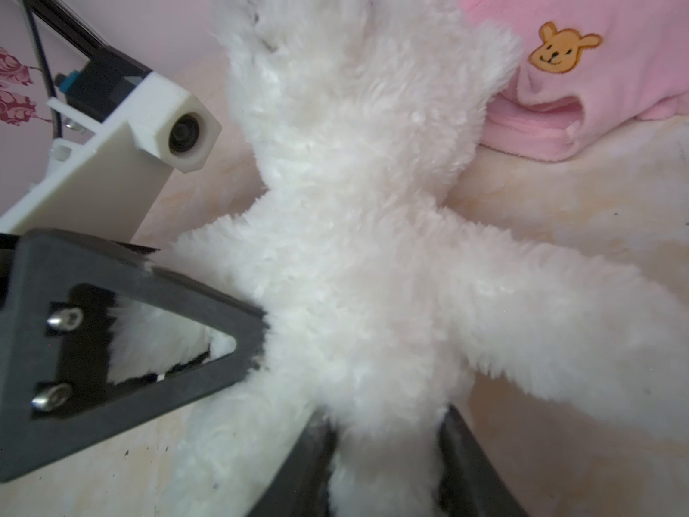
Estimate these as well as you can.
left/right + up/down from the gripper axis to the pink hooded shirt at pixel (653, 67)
Move 15 centimeters to the right and 10 centimeters up.
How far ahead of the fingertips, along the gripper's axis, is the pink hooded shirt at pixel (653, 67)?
Something like 12 centimeters.
